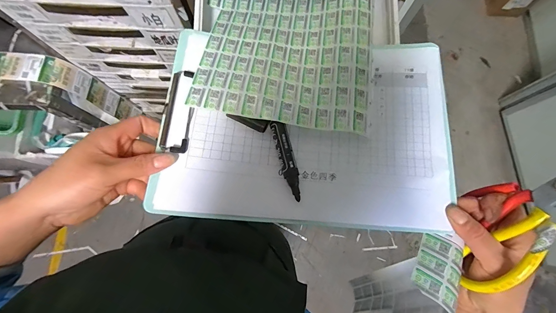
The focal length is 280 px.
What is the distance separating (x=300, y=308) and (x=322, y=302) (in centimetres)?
122.7

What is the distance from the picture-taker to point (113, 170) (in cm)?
25.9

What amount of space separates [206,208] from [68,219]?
0.424 ft

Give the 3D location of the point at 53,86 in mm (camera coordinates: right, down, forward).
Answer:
(-435, -136, 540)

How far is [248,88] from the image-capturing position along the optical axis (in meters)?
0.308

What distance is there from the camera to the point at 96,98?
62.4 centimetres

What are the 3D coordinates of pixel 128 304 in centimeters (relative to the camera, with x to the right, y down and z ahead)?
(-12.1, 12.0, 22.6)

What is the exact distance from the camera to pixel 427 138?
30.0 centimetres

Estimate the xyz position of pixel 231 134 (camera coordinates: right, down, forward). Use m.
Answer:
(-0.051, -0.025, 0.309)

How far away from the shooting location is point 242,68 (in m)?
0.322

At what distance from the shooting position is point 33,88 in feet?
1.749

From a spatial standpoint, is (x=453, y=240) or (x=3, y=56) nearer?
(x=453, y=240)

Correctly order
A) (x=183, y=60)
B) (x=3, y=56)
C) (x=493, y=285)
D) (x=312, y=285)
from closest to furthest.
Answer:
(x=493, y=285) → (x=183, y=60) → (x=3, y=56) → (x=312, y=285)

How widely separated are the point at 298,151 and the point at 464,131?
1629 mm

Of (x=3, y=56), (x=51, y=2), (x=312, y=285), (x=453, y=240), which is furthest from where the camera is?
(x=312, y=285)

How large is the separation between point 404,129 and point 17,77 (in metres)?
0.687

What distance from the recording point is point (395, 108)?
31.3 cm

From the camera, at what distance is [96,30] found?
0.462 metres

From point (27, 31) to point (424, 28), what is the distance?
1808 millimetres

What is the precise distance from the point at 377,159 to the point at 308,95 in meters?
0.104

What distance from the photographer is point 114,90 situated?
68.4 cm

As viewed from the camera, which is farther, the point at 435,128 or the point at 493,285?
the point at 435,128

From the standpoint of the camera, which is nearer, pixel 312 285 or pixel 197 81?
pixel 197 81
